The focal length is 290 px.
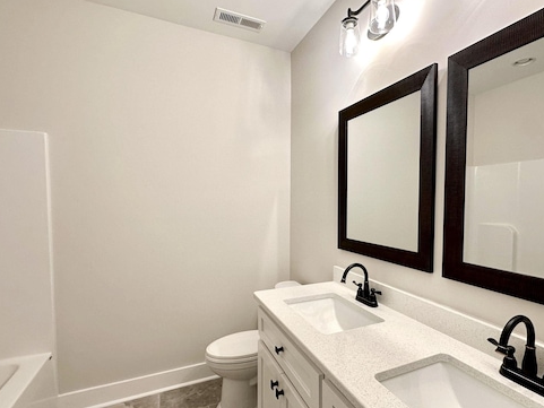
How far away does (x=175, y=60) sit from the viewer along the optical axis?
228 cm

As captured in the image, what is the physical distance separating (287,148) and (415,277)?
161cm

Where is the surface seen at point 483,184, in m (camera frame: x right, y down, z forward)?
(0.76, -0.07, 0.98)

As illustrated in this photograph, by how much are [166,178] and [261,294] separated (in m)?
1.18

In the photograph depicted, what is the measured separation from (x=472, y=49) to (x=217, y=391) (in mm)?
2530

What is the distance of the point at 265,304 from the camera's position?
56.4 inches

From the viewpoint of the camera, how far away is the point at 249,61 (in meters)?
2.45

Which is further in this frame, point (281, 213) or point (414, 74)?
point (281, 213)

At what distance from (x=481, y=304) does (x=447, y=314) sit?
0.43 ft

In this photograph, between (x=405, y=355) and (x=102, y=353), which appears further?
(x=102, y=353)

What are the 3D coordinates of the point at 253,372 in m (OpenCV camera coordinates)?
(-0.10, 1.06, 1.84)

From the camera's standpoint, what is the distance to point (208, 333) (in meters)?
2.36

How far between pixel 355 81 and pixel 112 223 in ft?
6.02

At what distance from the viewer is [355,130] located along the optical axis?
170cm

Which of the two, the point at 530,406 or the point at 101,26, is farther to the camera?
the point at 101,26

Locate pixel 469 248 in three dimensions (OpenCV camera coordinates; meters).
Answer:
(0.74, 0.16, 1.01)

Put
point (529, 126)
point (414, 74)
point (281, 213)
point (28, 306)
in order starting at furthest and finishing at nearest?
1. point (281, 213)
2. point (28, 306)
3. point (414, 74)
4. point (529, 126)

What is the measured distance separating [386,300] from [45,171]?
84.5 inches

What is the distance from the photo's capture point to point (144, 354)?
2.21 metres

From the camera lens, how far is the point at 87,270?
2099 millimetres

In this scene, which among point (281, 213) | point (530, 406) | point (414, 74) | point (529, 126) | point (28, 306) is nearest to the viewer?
point (530, 406)

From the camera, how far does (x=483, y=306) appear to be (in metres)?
0.96

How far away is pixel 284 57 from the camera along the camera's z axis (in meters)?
2.54
